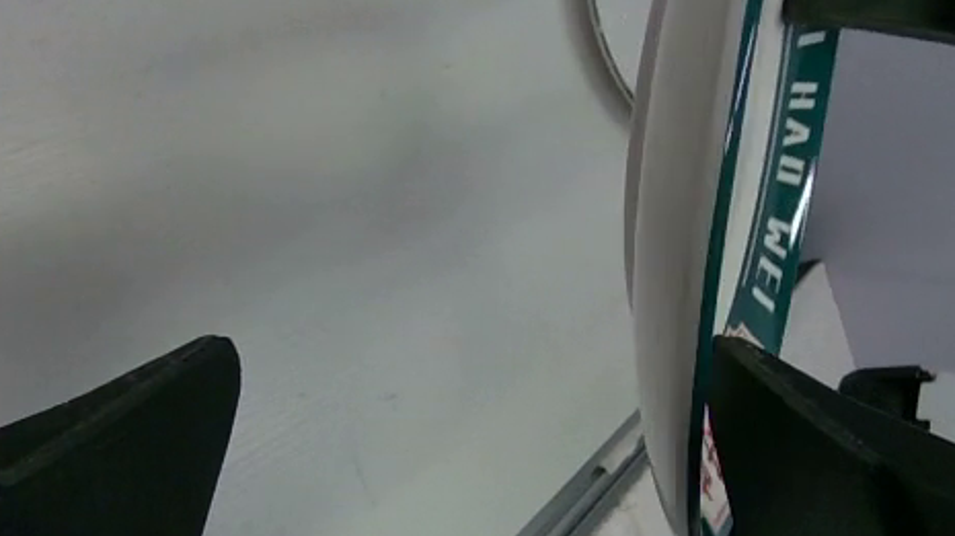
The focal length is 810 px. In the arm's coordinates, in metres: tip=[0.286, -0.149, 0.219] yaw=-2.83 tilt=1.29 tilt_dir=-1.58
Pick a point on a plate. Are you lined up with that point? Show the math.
Plate: at (691, 173)
Where the gripper would land if lowered vertically: (52, 418)
Offset right in the picture ≈ 0.018 m
Offset up in the picture ≈ 0.030 m
Picture right, in the arm's axes = (cos(yaw), sin(yaw)) = (cos(-2.83), sin(-2.83)) = (-0.952, -0.307)
Picture up, in the arm's axes = (-sin(yaw), cos(yaw)) = (0.307, -0.952)
Move = offset right * picture right + offset up * picture up = 0.018 * (-0.952, -0.307) + 0.030 * (0.307, -0.952) = (-0.008, -0.034) m
Goal = tip + move = (0.286, -0.149) + (-0.008, -0.034) = (0.278, -0.183) m
Length of the move = sqrt((-0.008)^2 + (-0.034)^2) = 0.035 m
Lined up (within 0.02 m)? 0.035 >= 0.02, so no
